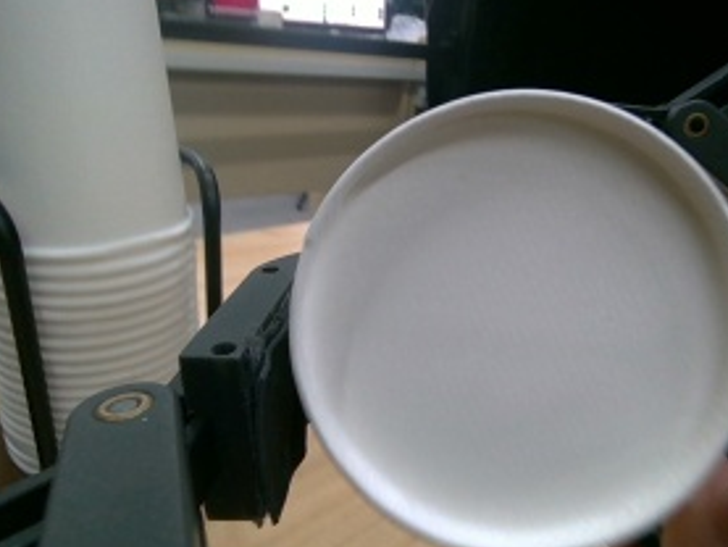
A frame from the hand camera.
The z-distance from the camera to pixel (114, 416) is 2.8 in.
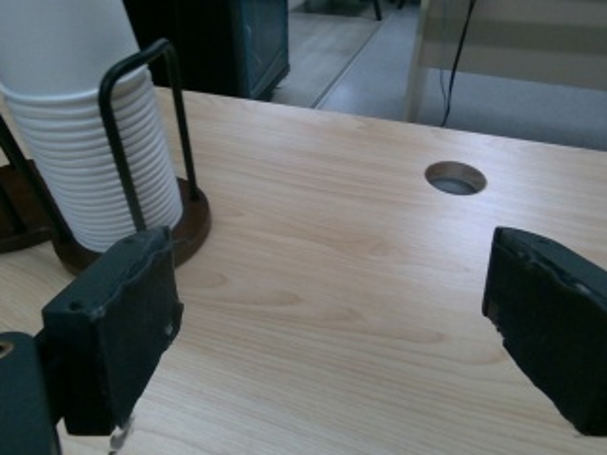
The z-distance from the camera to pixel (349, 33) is 107.3 in.
